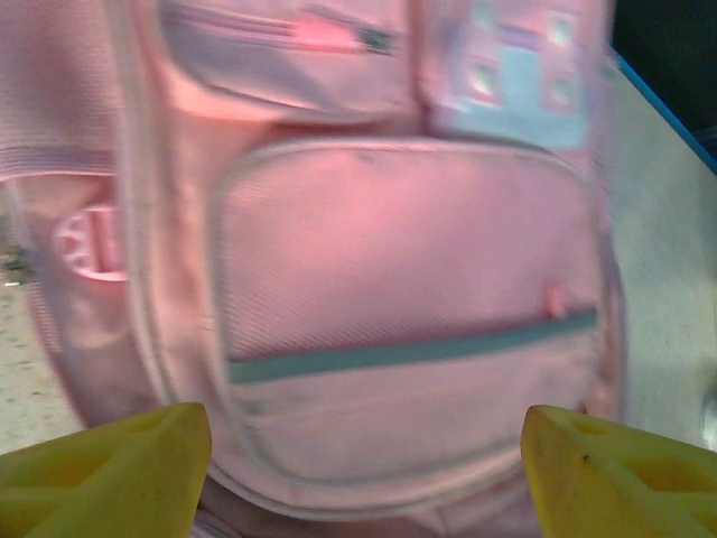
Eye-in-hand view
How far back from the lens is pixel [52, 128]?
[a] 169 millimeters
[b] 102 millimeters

[a] 169 millimeters

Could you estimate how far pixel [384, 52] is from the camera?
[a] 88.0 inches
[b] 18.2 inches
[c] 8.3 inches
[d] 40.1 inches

[c] 8.3 inches

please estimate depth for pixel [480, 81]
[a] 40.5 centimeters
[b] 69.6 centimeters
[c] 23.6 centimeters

[c] 23.6 centimeters

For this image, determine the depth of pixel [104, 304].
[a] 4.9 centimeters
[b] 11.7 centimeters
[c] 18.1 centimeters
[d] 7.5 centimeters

[c] 18.1 centimeters

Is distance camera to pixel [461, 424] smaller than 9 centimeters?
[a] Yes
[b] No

[b] No

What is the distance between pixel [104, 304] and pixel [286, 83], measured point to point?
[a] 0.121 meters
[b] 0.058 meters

[a] 0.121 meters

